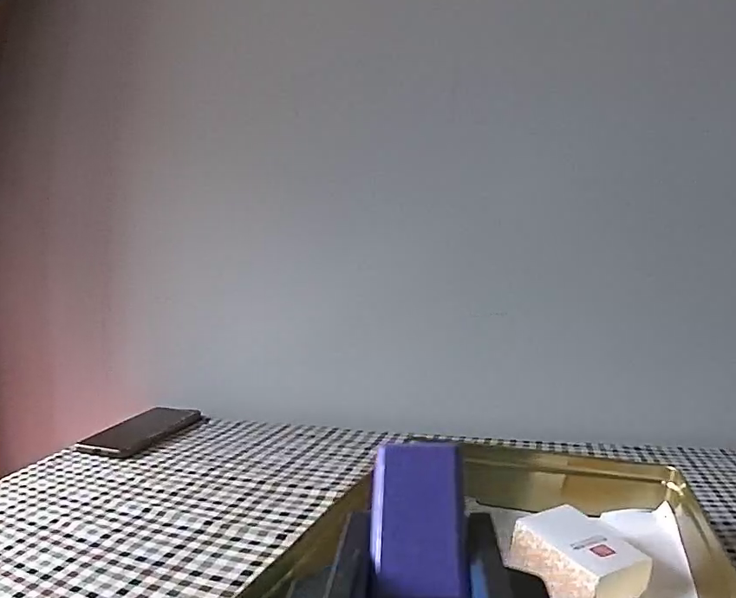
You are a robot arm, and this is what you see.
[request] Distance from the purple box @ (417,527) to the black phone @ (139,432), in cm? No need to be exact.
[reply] 49 centimetres
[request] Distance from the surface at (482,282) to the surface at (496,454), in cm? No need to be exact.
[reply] 25 centimetres
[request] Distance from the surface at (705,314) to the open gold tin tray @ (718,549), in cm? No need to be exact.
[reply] 40 centimetres
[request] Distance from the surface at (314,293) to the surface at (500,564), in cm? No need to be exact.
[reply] 53 centimetres
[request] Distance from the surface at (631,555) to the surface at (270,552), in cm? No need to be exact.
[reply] 21 centimetres
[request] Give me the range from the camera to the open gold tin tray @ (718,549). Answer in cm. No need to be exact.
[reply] 19 centimetres
